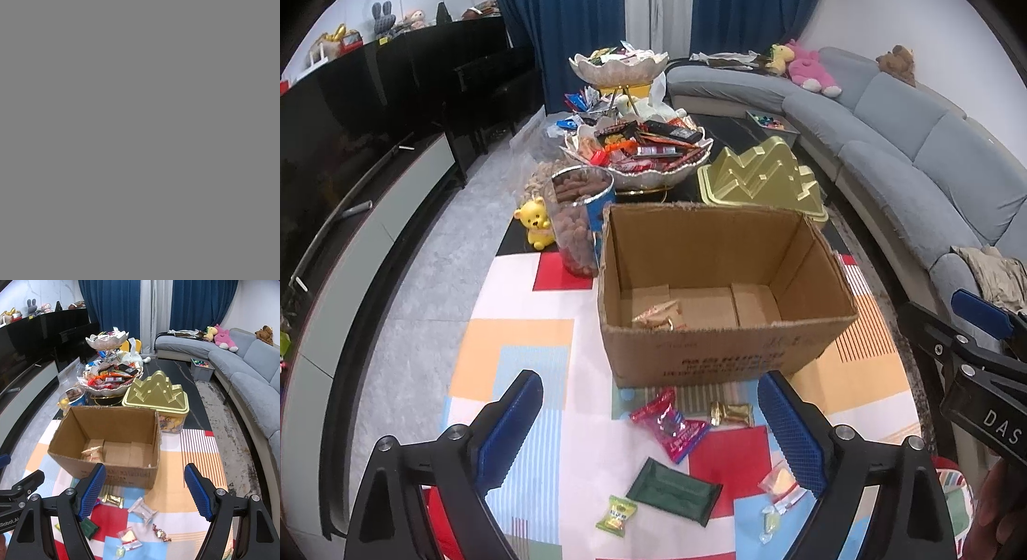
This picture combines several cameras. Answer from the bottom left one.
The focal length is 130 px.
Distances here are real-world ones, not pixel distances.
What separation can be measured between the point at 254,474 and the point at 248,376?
0.820 metres

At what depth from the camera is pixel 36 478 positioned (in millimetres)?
109

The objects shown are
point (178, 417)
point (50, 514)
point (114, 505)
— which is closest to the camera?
point (50, 514)

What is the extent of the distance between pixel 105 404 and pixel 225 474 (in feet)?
2.763

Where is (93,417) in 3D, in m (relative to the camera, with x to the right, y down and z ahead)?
(-0.125, -0.008, 0.347)

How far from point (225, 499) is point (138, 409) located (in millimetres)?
271

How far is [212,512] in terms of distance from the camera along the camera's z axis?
57mm

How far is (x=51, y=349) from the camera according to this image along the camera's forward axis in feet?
4.218

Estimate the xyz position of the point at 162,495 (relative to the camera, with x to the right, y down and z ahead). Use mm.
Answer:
(57, 198, 306)

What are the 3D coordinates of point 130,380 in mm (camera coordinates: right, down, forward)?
(-40, -158, 517)

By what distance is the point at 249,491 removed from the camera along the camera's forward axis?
57.4 cm

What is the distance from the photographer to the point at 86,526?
0.763 ft

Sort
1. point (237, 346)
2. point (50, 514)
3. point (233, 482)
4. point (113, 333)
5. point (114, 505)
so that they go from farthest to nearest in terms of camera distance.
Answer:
point (237, 346)
point (233, 482)
point (113, 333)
point (114, 505)
point (50, 514)

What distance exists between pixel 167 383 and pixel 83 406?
24.2 centimetres

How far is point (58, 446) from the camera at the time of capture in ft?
0.888

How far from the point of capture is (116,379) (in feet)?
1.636

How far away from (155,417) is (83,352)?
1955 mm

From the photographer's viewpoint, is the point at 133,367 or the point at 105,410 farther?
the point at 133,367

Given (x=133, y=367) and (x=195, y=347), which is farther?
(x=195, y=347)

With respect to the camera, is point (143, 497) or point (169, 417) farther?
point (169, 417)

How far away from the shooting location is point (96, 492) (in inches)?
3.61

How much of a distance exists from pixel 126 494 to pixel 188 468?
269 mm

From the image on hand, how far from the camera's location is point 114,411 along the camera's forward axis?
12.85 inches
